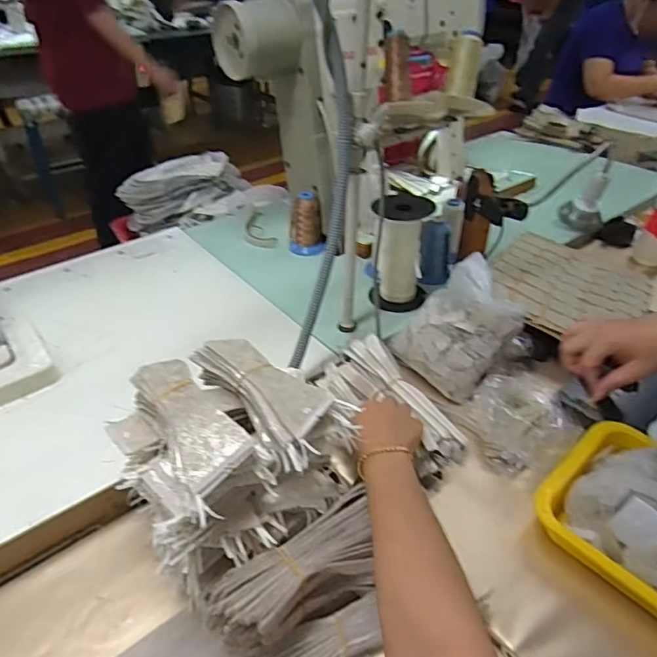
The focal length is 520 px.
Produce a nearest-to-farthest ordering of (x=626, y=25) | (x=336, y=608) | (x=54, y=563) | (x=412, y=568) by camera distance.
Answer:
1. (x=412, y=568)
2. (x=336, y=608)
3. (x=54, y=563)
4. (x=626, y=25)

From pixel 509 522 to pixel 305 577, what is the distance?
253mm

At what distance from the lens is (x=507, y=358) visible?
73.0cm

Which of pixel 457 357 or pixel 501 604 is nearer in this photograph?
pixel 501 604

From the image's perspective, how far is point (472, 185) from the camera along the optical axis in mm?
817

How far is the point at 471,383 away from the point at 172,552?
16.74 inches

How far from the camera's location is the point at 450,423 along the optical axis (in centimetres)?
66.4

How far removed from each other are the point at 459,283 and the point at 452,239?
7.93 inches

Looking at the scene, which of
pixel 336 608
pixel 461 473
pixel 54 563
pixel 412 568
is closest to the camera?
pixel 412 568

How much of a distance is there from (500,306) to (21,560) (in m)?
0.63

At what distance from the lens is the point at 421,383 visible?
0.73 metres

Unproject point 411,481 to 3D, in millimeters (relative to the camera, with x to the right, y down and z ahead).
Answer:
(76, 140, 471)

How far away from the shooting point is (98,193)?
6.802 feet

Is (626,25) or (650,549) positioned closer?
(650,549)

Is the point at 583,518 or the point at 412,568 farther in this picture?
the point at 583,518

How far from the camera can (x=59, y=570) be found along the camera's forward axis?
540mm

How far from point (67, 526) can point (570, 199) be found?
1042mm

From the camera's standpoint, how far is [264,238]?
3.345 feet

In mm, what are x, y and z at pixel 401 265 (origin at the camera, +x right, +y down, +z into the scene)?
(116, -100, 821)

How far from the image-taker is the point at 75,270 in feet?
3.05

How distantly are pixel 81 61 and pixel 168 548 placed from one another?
6.103 ft

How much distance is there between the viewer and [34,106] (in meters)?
2.44

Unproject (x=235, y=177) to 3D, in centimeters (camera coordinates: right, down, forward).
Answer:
(-27.5, -44.4, 152.0)
